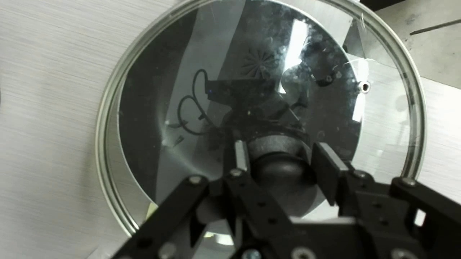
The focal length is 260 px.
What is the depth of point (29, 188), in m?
0.400
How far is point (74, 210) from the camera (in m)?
0.408
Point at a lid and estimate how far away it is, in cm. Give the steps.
Location: (263, 68)
Endpoints: (96, 130), (414, 66)
Size in the image = √((414 - 96)² + (130 - 66)²) = 324 px
Real size ≈ 24.9 cm
Depth = focal length · real size / size in the image = 260 · 24.9 / 324 = 20.0 cm
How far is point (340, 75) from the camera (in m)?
0.205
